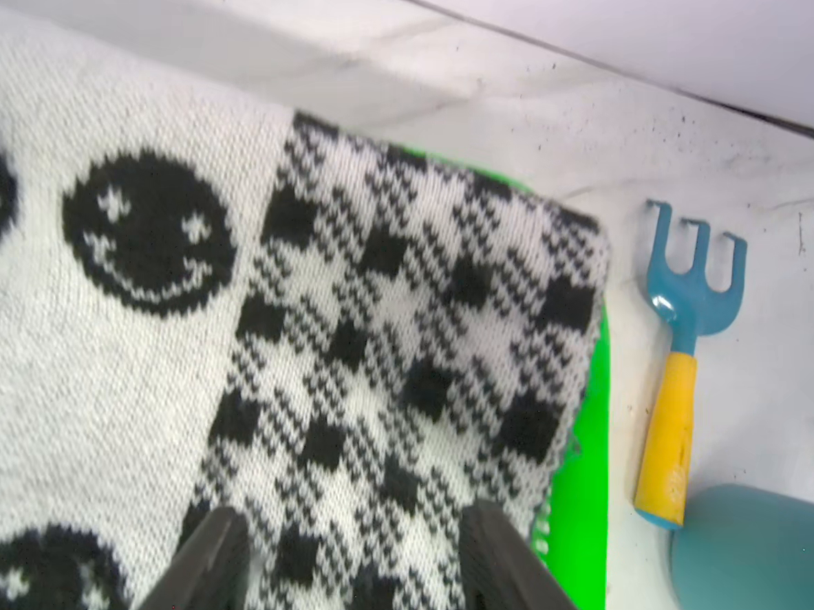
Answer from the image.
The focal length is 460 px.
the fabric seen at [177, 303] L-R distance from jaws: left: 2.8 inches
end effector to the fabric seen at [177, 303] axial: 3.8 inches
